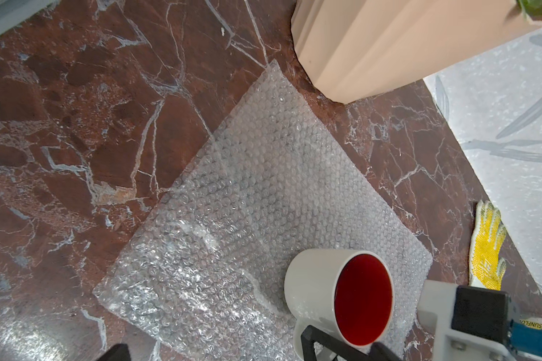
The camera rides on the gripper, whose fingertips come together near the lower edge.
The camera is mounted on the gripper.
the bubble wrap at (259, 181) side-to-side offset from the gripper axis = right 0.5 inches
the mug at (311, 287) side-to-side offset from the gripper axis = right 2.5 inches
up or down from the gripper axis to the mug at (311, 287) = down
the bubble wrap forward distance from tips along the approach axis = 8.2 inches
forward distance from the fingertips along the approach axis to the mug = 4.8 inches
